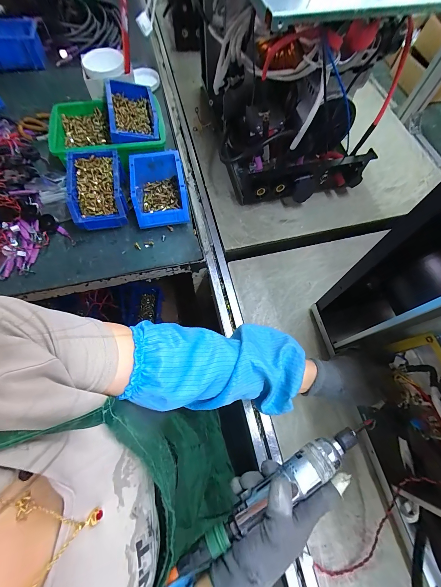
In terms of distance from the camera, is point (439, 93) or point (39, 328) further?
point (439, 93)

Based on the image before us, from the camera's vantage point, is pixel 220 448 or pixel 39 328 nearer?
pixel 39 328

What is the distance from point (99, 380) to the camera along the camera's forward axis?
23.1cm

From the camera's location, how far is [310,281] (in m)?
0.515

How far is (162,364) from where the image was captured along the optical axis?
0.859 feet

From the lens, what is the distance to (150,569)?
0.674 ft

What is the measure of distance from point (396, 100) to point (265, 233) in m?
0.672

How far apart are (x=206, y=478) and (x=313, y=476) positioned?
0.776 ft

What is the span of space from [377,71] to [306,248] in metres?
0.764

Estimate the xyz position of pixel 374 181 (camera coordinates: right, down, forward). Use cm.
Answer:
(40.1, -29.2, 63.3)

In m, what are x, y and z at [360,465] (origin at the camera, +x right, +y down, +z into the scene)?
(0.220, 0.271, 0.383)

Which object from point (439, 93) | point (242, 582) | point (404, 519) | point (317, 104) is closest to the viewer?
point (242, 582)

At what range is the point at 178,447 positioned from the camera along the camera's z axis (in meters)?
0.430

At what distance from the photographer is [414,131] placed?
0.715 meters

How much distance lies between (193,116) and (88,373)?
29.15 inches

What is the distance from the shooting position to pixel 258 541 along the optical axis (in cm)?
25.1

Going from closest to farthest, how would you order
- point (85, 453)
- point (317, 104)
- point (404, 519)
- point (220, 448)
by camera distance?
point (85, 453) < point (404, 519) < point (317, 104) < point (220, 448)

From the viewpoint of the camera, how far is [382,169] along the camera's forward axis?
0.651 m

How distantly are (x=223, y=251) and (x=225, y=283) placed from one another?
82mm

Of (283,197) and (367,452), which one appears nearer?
(367,452)

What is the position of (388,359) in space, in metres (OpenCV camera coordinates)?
(0.264, 0.105, 0.383)

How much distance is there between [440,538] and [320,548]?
0.152m

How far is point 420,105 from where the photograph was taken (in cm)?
67.5
